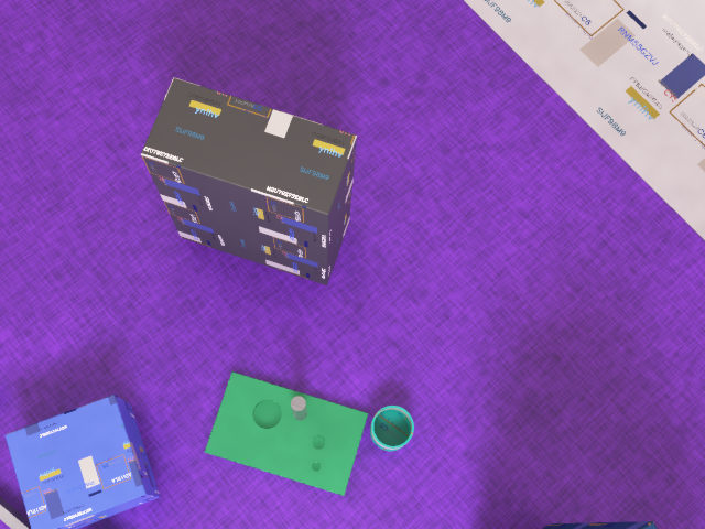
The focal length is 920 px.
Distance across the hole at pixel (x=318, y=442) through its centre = 1.1 centimeters
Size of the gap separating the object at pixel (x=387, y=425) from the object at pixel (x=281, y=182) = 11.8 centimeters
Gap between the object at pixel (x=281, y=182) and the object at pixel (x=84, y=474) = 14.9 centimeters
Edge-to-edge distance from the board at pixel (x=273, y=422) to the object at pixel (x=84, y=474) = 4.5 centimeters
